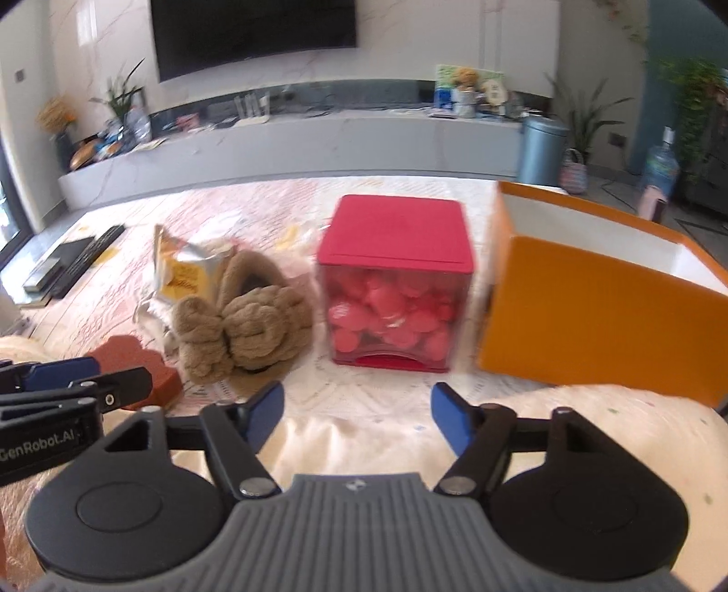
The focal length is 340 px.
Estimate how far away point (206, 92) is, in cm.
161.5
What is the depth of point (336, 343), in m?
0.304
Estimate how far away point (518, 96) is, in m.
1.551
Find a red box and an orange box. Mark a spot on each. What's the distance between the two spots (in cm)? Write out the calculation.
Red box: pixel (393, 282), depth ≈ 25.3 cm
Orange box: pixel (605, 292), depth ≈ 19.7 cm
Gap across the image ≈ 15.1 cm
Depth gap = 25.3 - 19.7 = 5.6 cm
Distance = √(gap across the image² + depth gap²) = √(15.1² + 5.6²) = 16.1 cm
